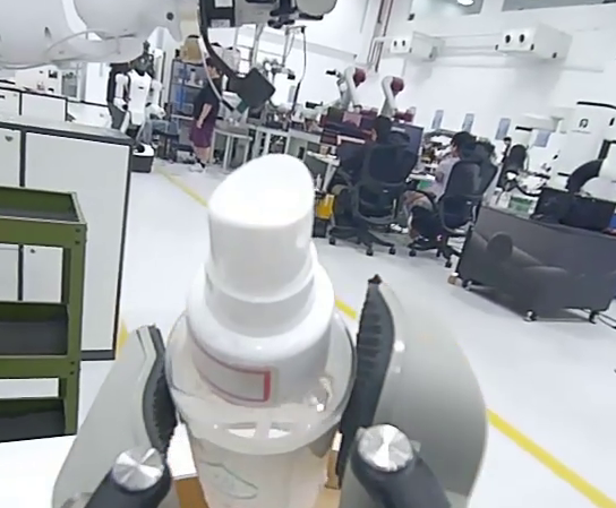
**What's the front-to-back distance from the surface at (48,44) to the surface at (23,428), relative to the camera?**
approximately 0.86 m

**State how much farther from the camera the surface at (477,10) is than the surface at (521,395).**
approximately 4.77 m

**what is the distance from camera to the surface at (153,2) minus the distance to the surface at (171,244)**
approximately -3.05 m

